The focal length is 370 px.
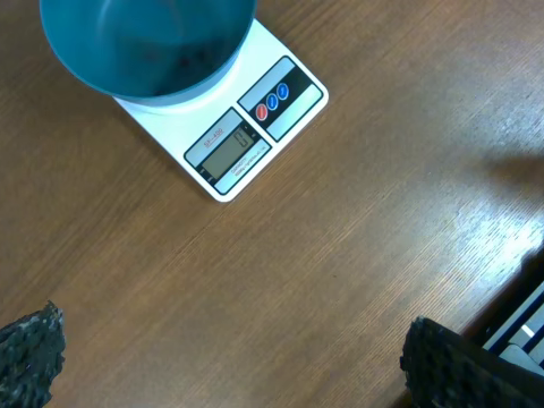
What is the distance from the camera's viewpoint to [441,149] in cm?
38.5

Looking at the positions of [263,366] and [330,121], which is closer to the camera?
[263,366]

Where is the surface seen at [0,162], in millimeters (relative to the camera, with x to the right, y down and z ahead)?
(-279, -43, 352)

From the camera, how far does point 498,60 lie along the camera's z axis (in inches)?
15.67

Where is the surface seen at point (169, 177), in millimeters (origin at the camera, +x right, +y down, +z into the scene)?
(-104, -27, 363)

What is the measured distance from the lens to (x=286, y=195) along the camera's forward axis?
0.369 m

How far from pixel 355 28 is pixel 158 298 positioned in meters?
0.341

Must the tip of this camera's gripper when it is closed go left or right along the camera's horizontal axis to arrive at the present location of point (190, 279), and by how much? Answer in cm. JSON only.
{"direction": "left", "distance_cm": 7.1}

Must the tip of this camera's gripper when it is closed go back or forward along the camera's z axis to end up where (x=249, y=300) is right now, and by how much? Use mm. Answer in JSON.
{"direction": "forward", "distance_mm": 263}

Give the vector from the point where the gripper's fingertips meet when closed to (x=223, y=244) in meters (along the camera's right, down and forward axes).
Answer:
(-0.039, 0.006, 0.266)

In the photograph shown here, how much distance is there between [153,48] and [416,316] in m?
0.358

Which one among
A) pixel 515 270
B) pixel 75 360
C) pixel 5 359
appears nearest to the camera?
pixel 5 359

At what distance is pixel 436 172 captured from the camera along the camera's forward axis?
0.382 metres

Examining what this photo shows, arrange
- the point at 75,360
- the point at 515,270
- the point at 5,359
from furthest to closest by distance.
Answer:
the point at 515,270 → the point at 75,360 → the point at 5,359

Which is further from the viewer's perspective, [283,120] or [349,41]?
[349,41]

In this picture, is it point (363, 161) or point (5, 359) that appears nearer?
point (5, 359)

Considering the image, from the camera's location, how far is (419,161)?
0.382 metres

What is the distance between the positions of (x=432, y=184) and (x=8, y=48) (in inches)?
18.18

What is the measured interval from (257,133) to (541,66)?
30.2 cm

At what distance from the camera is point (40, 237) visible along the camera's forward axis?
0.348 meters

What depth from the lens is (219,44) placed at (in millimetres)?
337

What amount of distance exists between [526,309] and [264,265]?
24.6 centimetres

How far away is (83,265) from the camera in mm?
349

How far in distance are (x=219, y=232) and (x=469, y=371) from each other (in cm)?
29.9

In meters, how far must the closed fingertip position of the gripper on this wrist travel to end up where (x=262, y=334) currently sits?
0.276

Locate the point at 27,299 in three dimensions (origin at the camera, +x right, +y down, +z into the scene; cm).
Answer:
(-24.2, 9.5, 34.2)

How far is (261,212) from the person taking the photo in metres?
0.366
